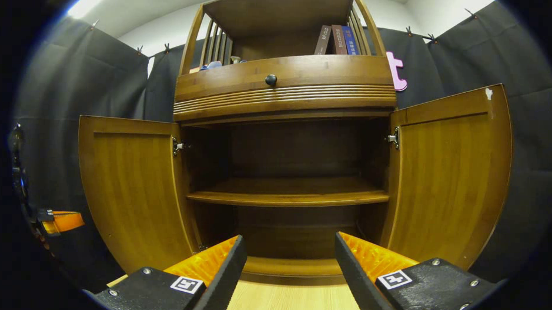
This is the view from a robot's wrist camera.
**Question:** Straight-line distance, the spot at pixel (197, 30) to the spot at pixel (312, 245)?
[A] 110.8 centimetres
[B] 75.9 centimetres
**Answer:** [A] 110.8 centimetres

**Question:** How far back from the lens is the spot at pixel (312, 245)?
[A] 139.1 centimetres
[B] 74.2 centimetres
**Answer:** [B] 74.2 centimetres

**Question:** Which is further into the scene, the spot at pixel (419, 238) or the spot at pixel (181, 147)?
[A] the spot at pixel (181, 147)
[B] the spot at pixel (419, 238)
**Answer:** [A] the spot at pixel (181, 147)

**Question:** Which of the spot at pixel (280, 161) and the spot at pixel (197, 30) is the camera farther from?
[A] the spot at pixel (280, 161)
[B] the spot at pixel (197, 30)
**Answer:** [A] the spot at pixel (280, 161)

